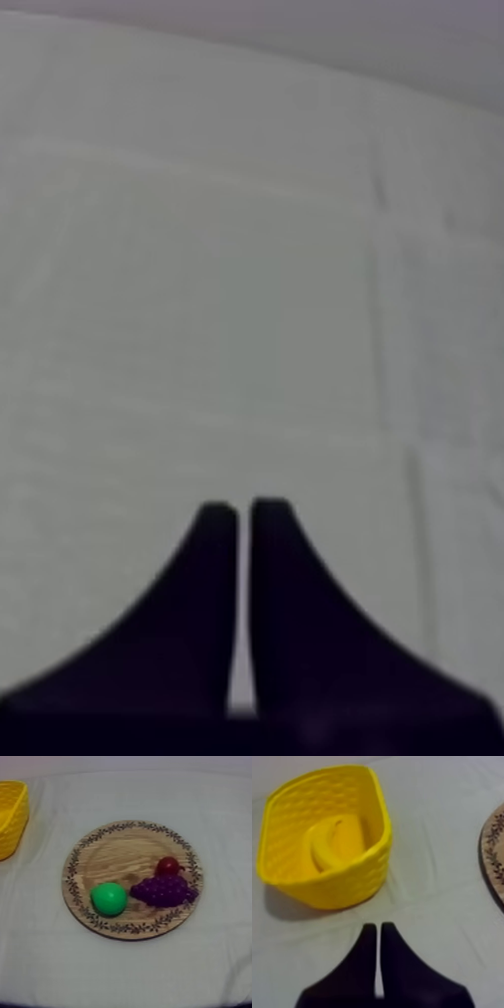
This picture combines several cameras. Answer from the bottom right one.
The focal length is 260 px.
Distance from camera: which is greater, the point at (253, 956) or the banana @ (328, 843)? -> The banana @ (328, 843) is the farther one.
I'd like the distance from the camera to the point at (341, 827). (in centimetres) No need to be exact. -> About 49 cm.
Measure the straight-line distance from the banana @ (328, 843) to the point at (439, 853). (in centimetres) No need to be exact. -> About 20 cm, straight-line.
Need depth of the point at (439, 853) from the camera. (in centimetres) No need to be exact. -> It's 44 cm away.
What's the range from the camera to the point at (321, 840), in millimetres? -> Depth: 475 mm.
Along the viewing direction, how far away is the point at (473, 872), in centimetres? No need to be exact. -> I'd estimate 40 cm.
